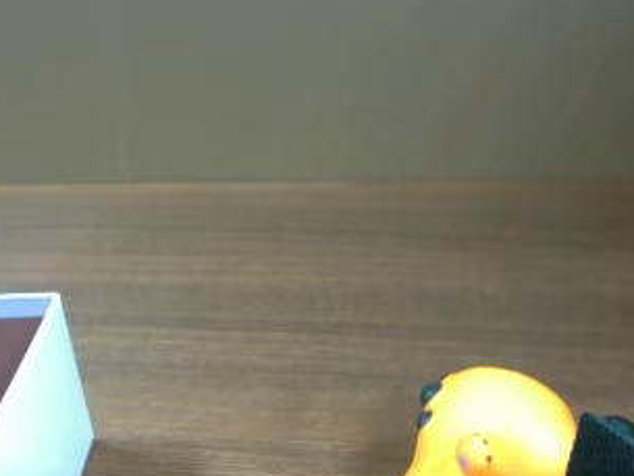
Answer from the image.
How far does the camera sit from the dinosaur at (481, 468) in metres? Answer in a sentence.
From where the picture was taken, the dinosaur at (481, 468) is about 0.247 m away.

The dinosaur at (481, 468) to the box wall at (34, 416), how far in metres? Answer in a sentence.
The 3D distance between the dinosaur at (481, 468) and the box wall at (34, 416) comes to 0.173 m.

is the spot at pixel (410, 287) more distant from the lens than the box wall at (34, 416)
yes

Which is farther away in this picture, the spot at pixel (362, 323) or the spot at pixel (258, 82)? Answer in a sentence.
Between the spot at pixel (362, 323) and the spot at pixel (258, 82), the one lying at greater depth is the spot at pixel (258, 82).

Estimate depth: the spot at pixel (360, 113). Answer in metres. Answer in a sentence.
The distance between the camera and the spot at pixel (360, 113) comes out to 0.611 m.

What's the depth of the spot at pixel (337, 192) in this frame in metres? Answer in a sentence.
Measured from the camera, the spot at pixel (337, 192) is 0.619 m away.

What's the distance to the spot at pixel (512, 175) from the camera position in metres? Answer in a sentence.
In this image, the depth of the spot at pixel (512, 175) is roughly 0.636 m.

